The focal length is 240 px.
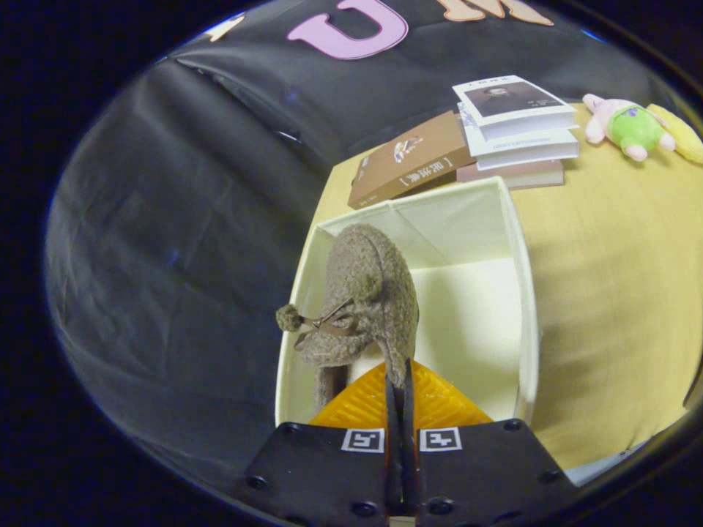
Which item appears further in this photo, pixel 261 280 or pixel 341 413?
pixel 261 280

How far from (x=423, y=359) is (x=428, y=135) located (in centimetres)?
44.3

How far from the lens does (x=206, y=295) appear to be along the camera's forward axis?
0.580 m

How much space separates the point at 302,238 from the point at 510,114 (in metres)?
0.743

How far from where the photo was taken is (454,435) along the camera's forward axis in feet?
0.179

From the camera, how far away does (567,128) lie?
186 mm

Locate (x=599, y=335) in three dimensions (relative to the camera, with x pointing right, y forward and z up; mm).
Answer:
(264, 143, -91)

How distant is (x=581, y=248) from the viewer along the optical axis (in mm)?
196

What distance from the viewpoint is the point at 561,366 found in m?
0.163

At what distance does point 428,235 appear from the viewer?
23.7 cm

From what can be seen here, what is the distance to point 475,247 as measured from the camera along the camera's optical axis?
0.232 meters

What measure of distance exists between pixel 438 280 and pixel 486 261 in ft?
0.225

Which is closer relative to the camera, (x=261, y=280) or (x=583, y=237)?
(x=583, y=237)

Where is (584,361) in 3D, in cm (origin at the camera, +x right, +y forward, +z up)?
(24.3, 14.4, -12.4)

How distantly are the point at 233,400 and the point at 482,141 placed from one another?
0.910m

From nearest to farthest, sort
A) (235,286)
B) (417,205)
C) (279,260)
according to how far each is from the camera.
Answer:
(417,205), (235,286), (279,260)

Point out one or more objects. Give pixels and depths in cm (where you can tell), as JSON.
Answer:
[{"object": "storage box", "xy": [523, 307]}, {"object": "plush toy", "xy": [633, 128]}, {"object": "brown knitted shoe", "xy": [367, 293]}, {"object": "pom-pom", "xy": [288, 318]}, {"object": "brown book", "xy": [411, 162], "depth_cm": 38.1}, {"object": "yellowish wooden table", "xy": [623, 277]}]

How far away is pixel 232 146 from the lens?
0.646 metres
